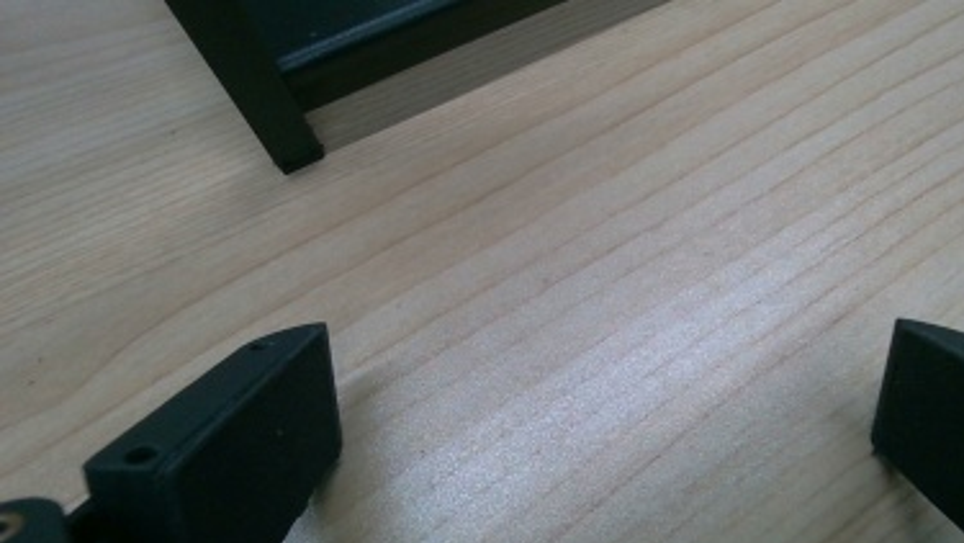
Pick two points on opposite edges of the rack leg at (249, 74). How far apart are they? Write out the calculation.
Actual span ≈ 1.0 cm
Endpoints: (227, 90), (272, 59)
Span in pixels = √((272 − 227)² + (90 − 59)²) = 55 px
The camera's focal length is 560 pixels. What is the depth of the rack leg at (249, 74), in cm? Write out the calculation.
Distance from the camera = focal length × actual span / span in pixels = 560 × 1.0 / 55 = 10.2 cm
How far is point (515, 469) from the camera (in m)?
0.094
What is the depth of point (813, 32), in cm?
14.0
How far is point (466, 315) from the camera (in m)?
0.106
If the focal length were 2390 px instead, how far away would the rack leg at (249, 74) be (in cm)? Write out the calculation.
Distance from the camera = focal length × actual span / span in pixels = 2390 × 1.0 / 55 = 43.5 cm
